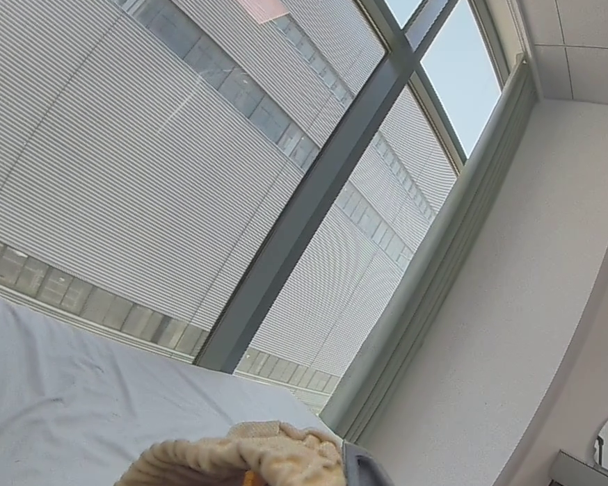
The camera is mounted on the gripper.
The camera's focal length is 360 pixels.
<question>How far is pixel (497, 404) from me, looking through this camera, in cm?</question>
<answer>160 cm.</answer>
<question>Calculate the distance from pixel (417, 227) to pixel (558, 347). In cm, please.</question>
<answer>101 cm.</answer>
<question>What's the distance to pixel (417, 227) from the camera position, in cm?</question>
<answer>198 cm.</answer>
<question>Find the depth of pixel (558, 347). In cm, please.</question>
<answer>156 cm.</answer>
<question>100 cm — is pixel (582, 295) closer than that to the camera?</question>
<answer>No.</answer>
<question>Order pixel (33, 422) and pixel (588, 117) by distance to the camera: which is closest?</question>
<answer>Pixel (33, 422).</answer>
<question>Any idea how far pixel (582, 295) is from pixel (341, 249), in cm?</question>
<answer>134 cm.</answer>
<question>Quick one: depth of pixel (341, 249), in cm?</question>
<answer>164 cm.</answer>
